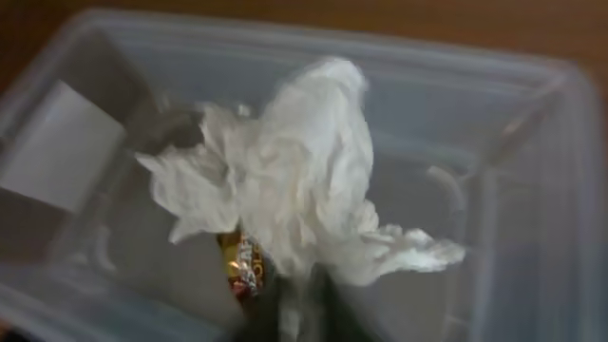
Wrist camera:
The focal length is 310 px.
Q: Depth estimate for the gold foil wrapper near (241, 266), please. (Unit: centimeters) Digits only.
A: 20.0
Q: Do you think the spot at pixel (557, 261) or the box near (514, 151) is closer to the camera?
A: spot at pixel (557, 261)
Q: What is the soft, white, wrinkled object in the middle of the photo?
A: It looks like a tissue or paper towel.
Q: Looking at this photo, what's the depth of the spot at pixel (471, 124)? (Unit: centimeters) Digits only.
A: 20.2
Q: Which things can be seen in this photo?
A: A clear plastic container, a white tissue, a shiny gold and brown wrapper, a flat white rectangular patch, and dark gripper tips are in view.
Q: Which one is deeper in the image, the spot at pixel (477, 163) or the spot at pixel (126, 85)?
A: spot at pixel (126, 85)
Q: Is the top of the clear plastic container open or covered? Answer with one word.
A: Open
